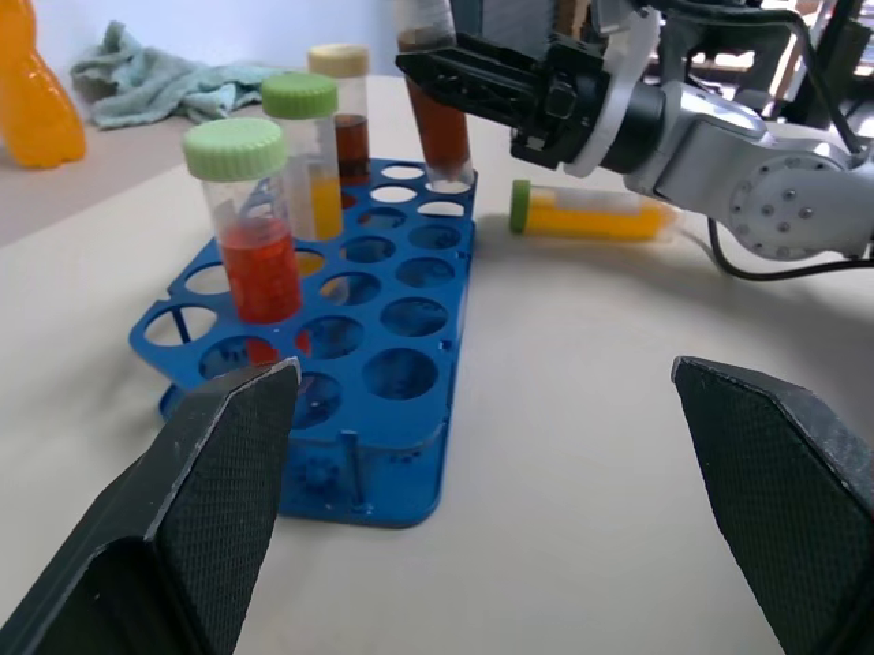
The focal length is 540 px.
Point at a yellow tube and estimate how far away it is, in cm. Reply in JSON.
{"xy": [594, 213], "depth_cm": 36.1}
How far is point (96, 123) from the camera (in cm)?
55.5
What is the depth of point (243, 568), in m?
0.075
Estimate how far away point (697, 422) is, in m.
0.093
